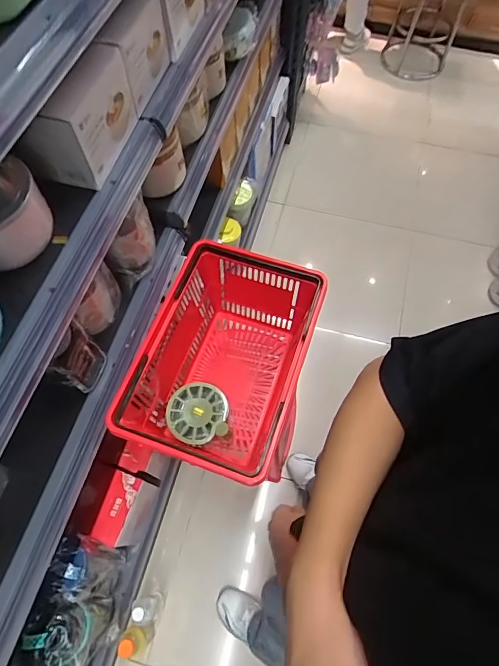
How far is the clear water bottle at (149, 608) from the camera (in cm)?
112.8
